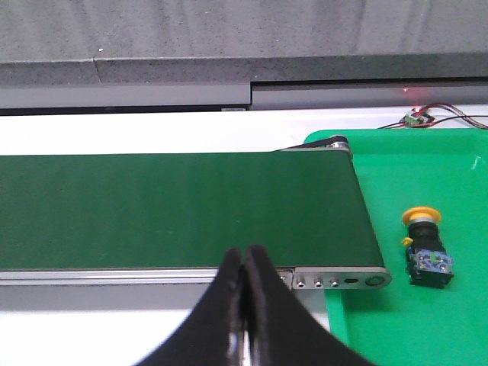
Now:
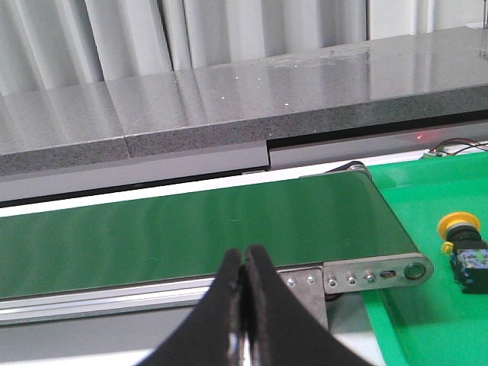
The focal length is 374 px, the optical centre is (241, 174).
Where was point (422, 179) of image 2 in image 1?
[398, 149]
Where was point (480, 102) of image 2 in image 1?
[475, 69]
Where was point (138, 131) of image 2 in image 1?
[109, 53]
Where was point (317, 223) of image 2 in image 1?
[294, 216]
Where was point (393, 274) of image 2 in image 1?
[356, 281]
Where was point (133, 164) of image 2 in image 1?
[104, 88]
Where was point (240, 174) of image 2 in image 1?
[219, 110]
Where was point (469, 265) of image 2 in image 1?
[421, 266]
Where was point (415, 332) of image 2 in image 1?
[363, 319]
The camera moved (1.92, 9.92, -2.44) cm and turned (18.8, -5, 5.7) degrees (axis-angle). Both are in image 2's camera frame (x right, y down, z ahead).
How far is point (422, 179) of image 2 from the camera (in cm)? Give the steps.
In image 1: (398, 149)
Lens distortion: small
Without the rotation = (398, 149) rotated by (-18.8, 5, -5.7) degrees = (446, 257)
Shift in y = 257 - 179 = 78 px
Pixels from centre = 257 - 174 = 83 px
Depth = (focal length × move down - pixels from centre × move ahead) / shift = (374 × 9.92 - 83 × (-2.44)) / 78 = (3710.08 - (-202.52)) / 78 = 3912.6 / 78 = 50.2 cm
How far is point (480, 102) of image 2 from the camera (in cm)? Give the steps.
In image 1: (475, 69)
Lens distortion: small
Without the rotation = (475, 69) rotated by (-18.8, 5, -5.7) degrees = (505, 168)
Shift in y = 168 - 102 = 66 px
Pixels from centre = 168 - 174 = -6 px
Depth = (focal length × move down - pixels from centre × move ahead) / shift = (374 × 9.92 - (-6) × (-2.44)) / 66 = (3710.08 - 14.64) / 66 = 3695.44 / 66 = 56.0 cm
